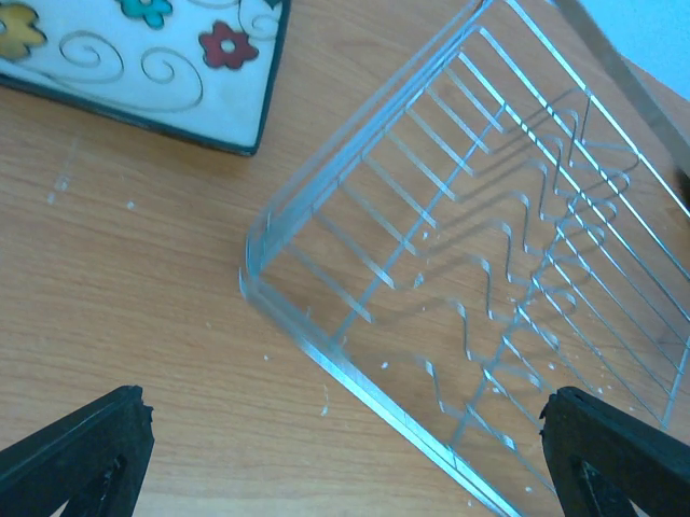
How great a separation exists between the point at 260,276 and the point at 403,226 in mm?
122

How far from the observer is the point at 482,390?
33.1cm

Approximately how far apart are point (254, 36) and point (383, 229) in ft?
0.545

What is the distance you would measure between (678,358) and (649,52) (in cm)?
37.4

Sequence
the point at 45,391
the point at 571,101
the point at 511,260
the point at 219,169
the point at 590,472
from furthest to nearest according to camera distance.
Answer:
the point at 571,101 > the point at 511,260 > the point at 219,169 > the point at 45,391 > the point at 590,472

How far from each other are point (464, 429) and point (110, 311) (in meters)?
0.257

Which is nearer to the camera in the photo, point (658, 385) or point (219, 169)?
point (219, 169)

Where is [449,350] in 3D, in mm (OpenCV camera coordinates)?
(83, 70, 326)

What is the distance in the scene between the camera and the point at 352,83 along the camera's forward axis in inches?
13.45

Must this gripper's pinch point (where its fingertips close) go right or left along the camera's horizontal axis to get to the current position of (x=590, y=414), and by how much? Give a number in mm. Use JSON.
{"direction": "right", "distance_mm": 44}

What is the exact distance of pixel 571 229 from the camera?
41.7 centimetres

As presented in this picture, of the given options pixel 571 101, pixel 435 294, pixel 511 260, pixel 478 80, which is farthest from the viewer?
pixel 571 101

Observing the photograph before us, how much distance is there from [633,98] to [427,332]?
0.434 metres

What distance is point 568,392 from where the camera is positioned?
3.33 inches

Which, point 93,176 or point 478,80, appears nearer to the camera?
point 93,176

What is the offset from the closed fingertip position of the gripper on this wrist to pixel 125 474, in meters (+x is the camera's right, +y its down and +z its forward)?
(-0.045, 0.009, -0.011)

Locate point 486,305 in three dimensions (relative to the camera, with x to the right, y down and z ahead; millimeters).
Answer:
(121, 38, 351)

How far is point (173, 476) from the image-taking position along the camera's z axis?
23.3 centimetres

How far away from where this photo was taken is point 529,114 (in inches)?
16.81

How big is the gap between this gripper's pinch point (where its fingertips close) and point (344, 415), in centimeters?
19.8

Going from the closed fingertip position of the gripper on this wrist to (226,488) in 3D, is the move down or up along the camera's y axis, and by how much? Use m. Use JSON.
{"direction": "down", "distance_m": 0.098}

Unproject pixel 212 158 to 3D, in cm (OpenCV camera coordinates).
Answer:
(-8.6, -6.7, 28.0)

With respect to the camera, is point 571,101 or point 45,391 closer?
point 45,391

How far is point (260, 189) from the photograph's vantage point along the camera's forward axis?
29.0 centimetres

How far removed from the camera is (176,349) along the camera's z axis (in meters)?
0.248

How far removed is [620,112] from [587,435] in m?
0.551

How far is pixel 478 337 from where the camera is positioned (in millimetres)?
340
